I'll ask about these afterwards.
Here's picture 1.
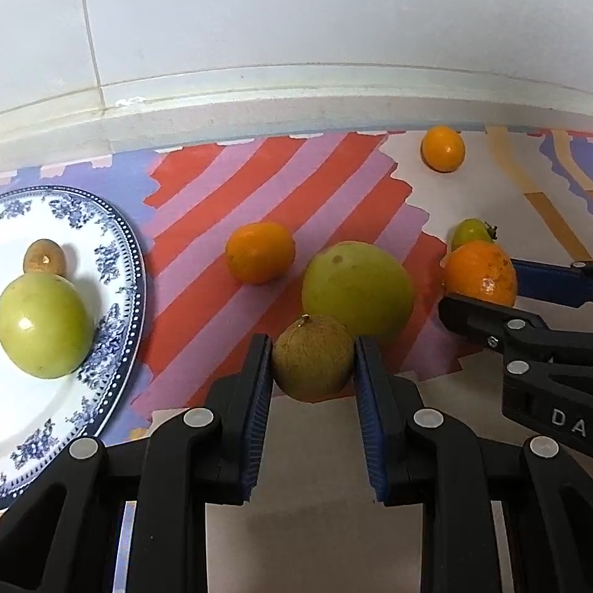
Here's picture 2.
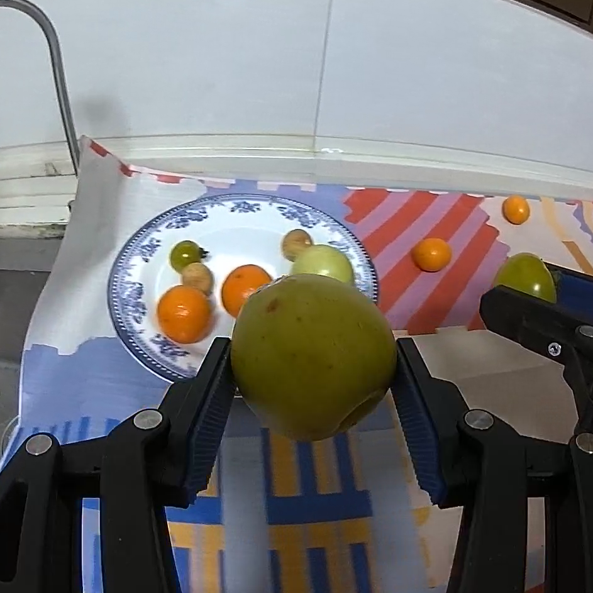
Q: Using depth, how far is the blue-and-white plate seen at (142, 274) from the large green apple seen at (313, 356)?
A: The estimated distance from the large green apple seen at (313, 356) to the blue-and-white plate seen at (142, 274) is 0.248 m.
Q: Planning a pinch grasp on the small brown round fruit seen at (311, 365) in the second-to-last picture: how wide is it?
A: The small brown round fruit seen at (311, 365) in the second-to-last picture has a width of 0.023 m.
